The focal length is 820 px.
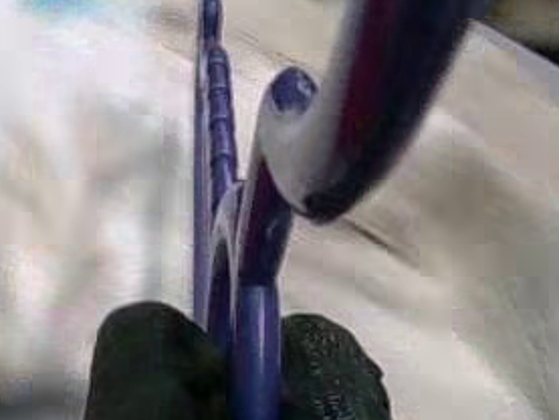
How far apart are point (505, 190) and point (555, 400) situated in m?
0.10

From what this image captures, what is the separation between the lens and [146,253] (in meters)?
0.24

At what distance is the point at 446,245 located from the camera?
1.097 ft

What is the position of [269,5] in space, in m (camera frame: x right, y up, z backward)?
(-0.007, 0.113, -0.470)

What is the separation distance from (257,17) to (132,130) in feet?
0.69

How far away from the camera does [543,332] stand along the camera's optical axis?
0.28 m

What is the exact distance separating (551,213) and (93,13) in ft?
0.62

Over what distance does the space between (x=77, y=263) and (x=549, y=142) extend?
23.7 cm

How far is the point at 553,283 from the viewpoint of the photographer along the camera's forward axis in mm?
296

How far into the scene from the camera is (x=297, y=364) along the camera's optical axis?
0.08 m

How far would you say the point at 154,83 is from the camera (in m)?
0.29

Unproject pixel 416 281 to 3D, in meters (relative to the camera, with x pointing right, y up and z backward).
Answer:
(0.051, -0.028, -0.321)

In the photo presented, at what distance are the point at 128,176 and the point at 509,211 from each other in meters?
0.15

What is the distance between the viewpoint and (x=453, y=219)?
0.34 metres

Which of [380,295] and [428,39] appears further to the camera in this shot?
[380,295]

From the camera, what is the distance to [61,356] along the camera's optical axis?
0.676ft

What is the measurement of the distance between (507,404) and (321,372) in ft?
0.67

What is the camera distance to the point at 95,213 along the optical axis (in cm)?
23.7

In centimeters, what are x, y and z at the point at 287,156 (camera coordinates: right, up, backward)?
(0.0, 0.4, -6.2)

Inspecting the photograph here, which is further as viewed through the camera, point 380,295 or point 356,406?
point 380,295
